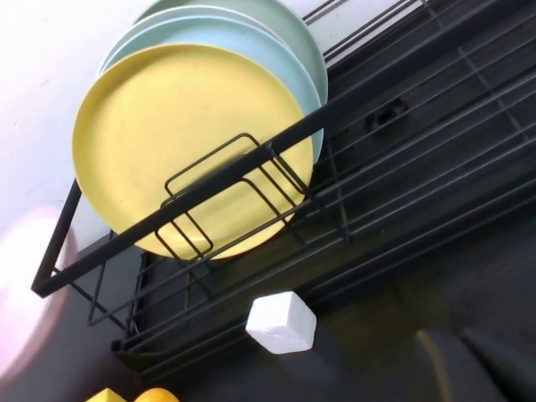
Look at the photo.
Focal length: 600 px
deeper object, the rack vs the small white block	rack
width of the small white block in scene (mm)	52
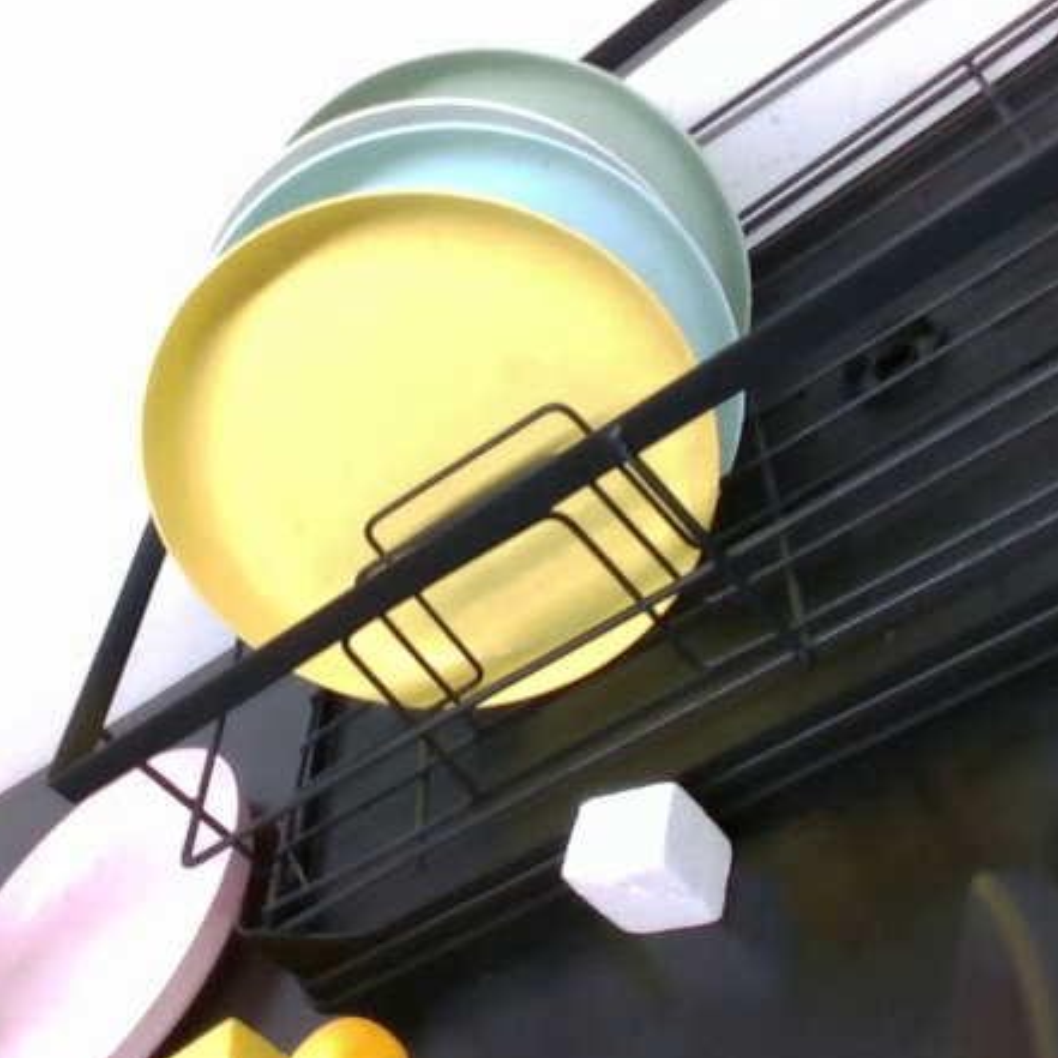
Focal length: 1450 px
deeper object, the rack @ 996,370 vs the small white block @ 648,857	rack
